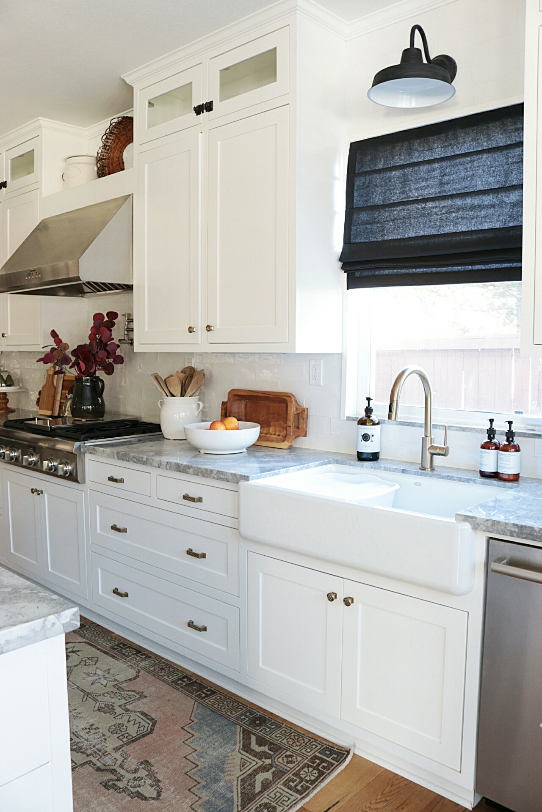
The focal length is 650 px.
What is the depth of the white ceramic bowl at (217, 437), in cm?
279.7
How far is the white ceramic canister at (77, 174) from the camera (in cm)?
401.6
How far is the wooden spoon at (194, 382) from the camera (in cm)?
340.2
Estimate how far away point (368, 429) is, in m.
2.713
